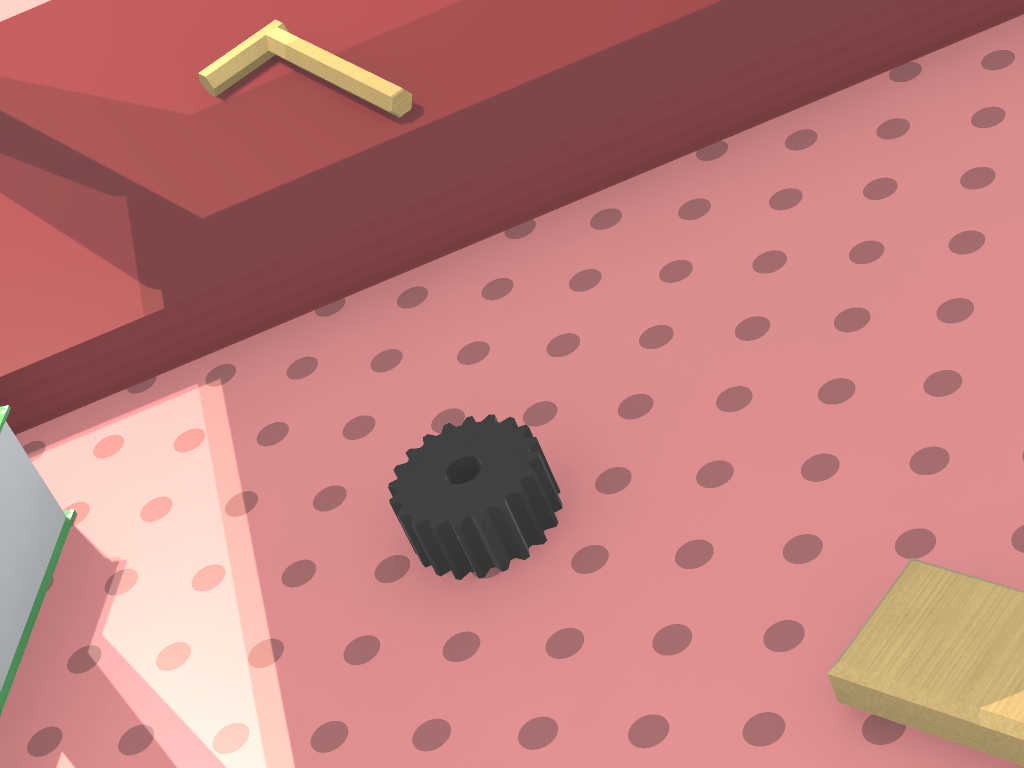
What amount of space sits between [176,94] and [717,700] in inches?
11.05

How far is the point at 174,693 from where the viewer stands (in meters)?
0.492

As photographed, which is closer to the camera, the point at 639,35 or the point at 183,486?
the point at 183,486

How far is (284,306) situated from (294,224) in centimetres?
2.0

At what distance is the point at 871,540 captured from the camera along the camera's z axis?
45.8cm

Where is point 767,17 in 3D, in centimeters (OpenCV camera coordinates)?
(6.3, -9.0, 57.7)

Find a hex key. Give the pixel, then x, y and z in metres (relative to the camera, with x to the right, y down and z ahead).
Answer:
(306,60), at (-0.055, -0.086, 0.625)

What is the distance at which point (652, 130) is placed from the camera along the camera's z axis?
0.569m

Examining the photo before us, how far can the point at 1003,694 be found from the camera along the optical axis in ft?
1.324

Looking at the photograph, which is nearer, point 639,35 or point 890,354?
point 890,354

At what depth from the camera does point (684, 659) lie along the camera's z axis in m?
0.451

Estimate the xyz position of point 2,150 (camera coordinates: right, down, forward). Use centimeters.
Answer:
(-14.2, -6.5, 65.6)

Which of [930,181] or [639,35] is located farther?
[639,35]

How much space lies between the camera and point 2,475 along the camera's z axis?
524 millimetres

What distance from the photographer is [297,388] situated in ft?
1.828

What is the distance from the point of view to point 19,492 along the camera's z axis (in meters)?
0.530

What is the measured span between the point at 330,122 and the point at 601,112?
7.9 centimetres

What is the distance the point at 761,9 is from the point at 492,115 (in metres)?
0.071
